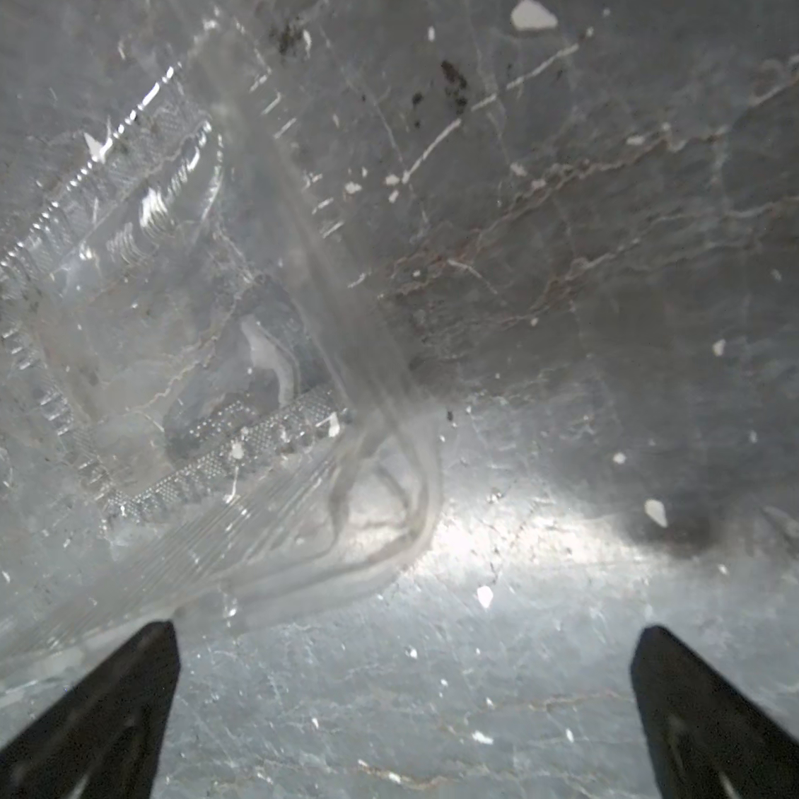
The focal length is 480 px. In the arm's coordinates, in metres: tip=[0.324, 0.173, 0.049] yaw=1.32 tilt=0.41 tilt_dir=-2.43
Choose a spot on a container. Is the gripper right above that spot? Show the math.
Container: pixel (85, 370)
Where the gripper would land: (463, 540)
Offset right in the image ≈ -0.134 m
Offset up in the image ≈ 0.035 m
Image right, in the arm's axes = (cos(yaw), sin(yaw)) = (cos(1.32), sin(1.32)) = (0.248, 0.969)
Image up, in the arm's axes = (-sin(yaw), cos(yaw)) = (-0.969, 0.248)
Move = offset right × image right + offset up × image up = -0.134 × (0.248, 0.969) + 0.035 × (-0.969, 0.248) = (-0.067, -0.121) m
Target = tip + move = (0.324, 0.173) + (-0.067, -0.121) = (0.257, 0.052) m
Distance to move = √((-0.067)² + (-0.121)²) = 0.138 m
Lined up (within 0.02 m)? 0.138 ≥ 0.02, so no
